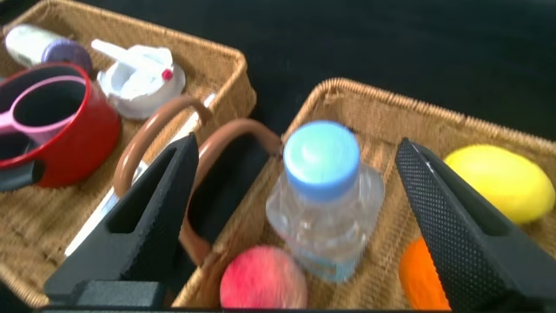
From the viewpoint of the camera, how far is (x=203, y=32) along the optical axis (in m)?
0.462

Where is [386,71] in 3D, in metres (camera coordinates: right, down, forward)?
(0.144, -0.115, 0.368)

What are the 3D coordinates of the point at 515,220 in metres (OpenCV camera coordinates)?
(0.185, 0.047, 0.216)

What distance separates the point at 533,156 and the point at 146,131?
30.5 centimetres

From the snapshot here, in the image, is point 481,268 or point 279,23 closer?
point 481,268

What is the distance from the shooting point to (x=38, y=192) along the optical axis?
1.116ft

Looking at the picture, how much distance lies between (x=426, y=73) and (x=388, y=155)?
13.8 cm

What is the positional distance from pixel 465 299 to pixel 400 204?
0.208 m

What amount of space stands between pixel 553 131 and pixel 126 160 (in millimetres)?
414

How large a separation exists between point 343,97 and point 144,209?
0.242 m

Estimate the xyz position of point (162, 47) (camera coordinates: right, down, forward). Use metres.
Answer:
(-0.155, -0.154, 0.384)

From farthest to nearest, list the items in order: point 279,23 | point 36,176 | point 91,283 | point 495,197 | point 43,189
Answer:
point 279,23, point 43,189, point 36,176, point 495,197, point 91,283

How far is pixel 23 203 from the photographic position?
1.099ft

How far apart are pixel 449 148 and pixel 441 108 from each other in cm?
8.3

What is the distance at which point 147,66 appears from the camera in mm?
356

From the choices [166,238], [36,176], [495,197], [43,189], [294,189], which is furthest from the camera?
[43,189]

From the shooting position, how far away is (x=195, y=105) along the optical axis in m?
0.241

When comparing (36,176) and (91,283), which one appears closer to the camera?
(91,283)

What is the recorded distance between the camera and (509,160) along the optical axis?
214 mm

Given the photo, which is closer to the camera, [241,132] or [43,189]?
[241,132]

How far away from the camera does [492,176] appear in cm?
21.3

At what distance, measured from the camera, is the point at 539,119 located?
0.306 meters

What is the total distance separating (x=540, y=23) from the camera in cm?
37.2
